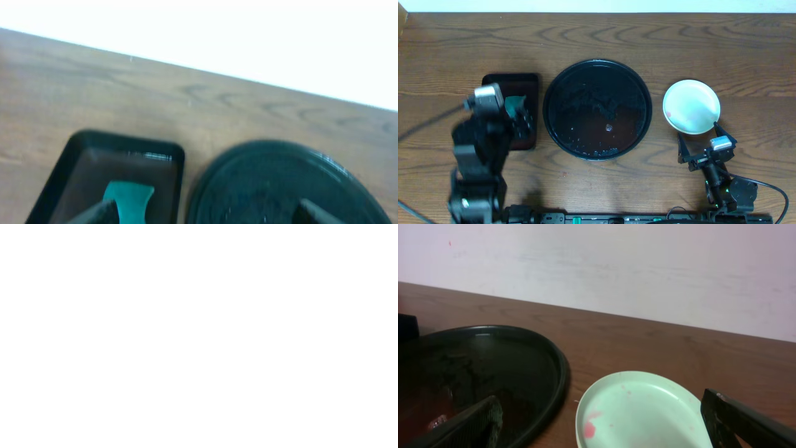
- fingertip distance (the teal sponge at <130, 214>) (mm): 264
